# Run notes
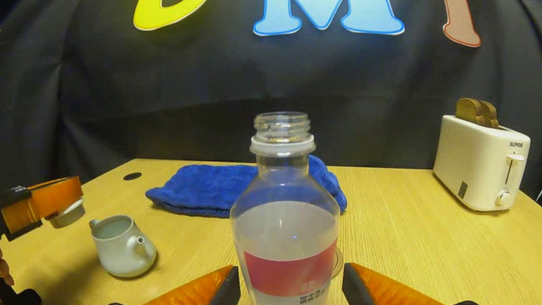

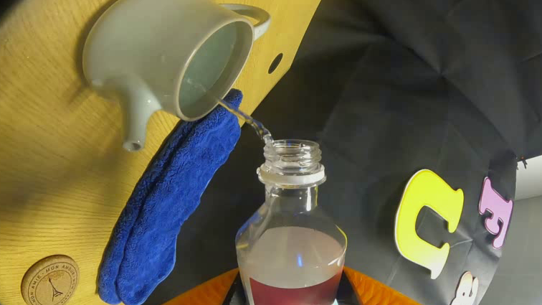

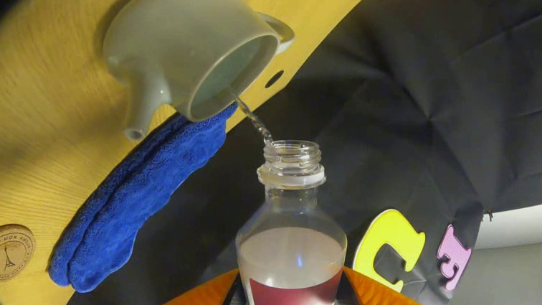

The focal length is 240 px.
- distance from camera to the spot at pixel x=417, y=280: 58 cm
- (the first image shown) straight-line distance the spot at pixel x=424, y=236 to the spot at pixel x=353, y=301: 22 cm
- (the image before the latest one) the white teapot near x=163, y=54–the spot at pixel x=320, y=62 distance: 68 cm
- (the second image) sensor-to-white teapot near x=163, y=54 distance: 7 cm
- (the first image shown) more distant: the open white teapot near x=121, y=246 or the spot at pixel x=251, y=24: The spot at pixel x=251, y=24
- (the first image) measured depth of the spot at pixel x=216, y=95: 57 cm
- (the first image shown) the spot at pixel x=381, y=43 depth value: 42 cm
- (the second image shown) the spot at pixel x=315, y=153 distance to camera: 10 cm
